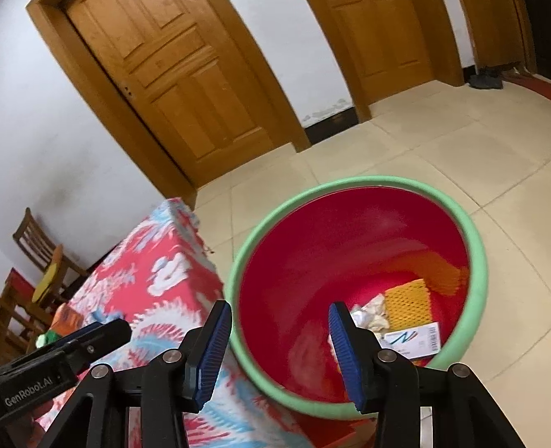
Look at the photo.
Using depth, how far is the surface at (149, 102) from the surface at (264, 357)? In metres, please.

1.734

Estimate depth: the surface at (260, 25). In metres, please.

1.034

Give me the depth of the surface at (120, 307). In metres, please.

0.301

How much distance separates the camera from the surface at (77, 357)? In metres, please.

0.098

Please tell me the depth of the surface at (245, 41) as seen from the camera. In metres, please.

1.079

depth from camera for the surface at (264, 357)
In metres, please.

0.234

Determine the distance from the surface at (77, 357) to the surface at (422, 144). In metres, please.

1.372

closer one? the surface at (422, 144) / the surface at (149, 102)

surface at (422, 144)

